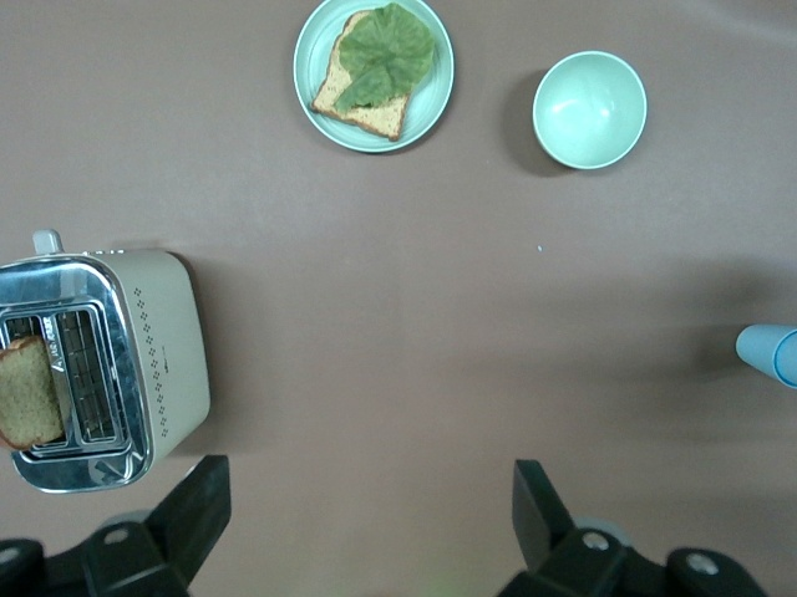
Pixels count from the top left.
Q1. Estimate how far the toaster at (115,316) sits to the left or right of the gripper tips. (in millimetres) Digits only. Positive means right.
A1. -280

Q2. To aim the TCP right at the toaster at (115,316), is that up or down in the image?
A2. up

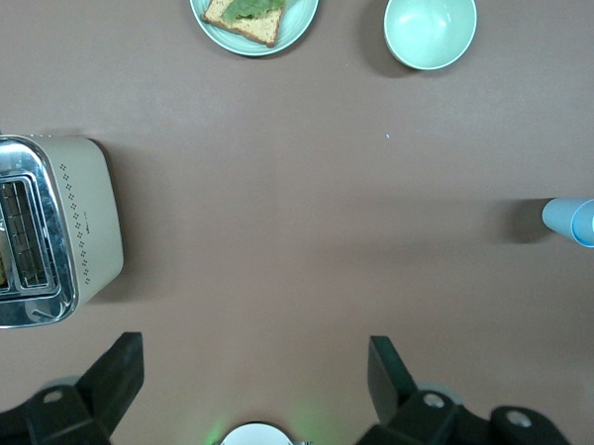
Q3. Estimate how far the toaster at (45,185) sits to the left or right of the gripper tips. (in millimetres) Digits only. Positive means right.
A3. -282

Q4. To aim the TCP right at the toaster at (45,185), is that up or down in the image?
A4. up

